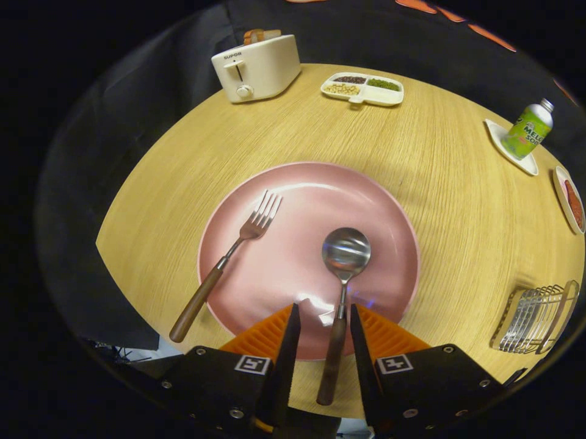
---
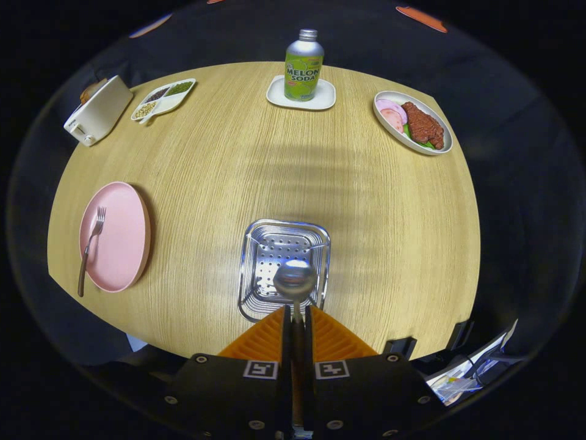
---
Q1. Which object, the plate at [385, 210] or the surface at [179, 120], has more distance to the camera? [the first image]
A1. the surface at [179, 120]

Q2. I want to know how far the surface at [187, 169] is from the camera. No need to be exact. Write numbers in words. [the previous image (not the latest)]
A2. two hundred eighty-one millimetres

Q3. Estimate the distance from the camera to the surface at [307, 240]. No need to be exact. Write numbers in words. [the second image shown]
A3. two hundred sixty millimetres

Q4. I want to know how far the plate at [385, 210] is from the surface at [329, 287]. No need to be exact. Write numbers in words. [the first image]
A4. one hundred millimetres

